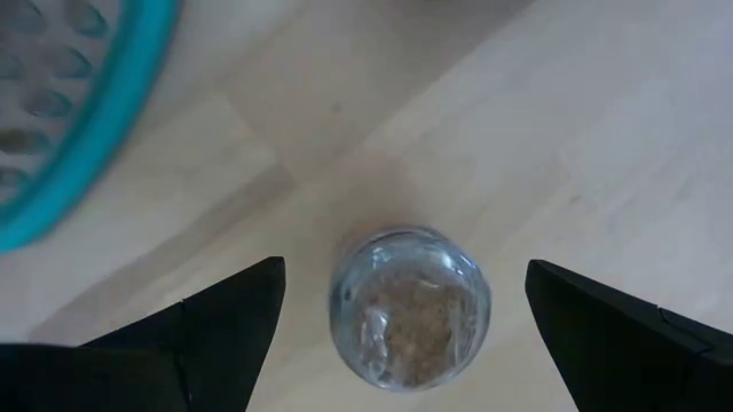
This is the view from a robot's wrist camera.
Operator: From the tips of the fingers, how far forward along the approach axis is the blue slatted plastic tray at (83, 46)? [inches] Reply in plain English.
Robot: Looking down the gripper's axis, the fingertips are behind the blue slatted plastic tray by 0.9 inches.
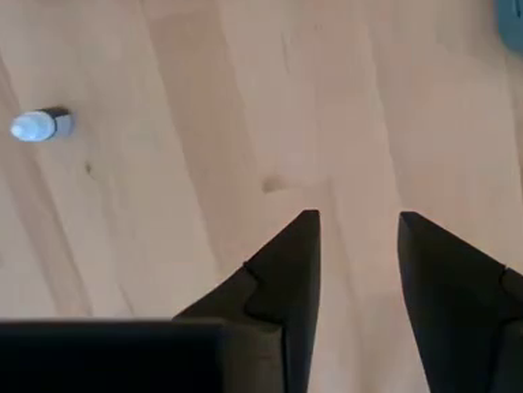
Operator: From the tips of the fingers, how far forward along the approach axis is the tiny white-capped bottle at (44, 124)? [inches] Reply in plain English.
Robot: Looking down the gripper's axis, the fingertips are behind the tiny white-capped bottle at (44, 124) by 6.0 inches.
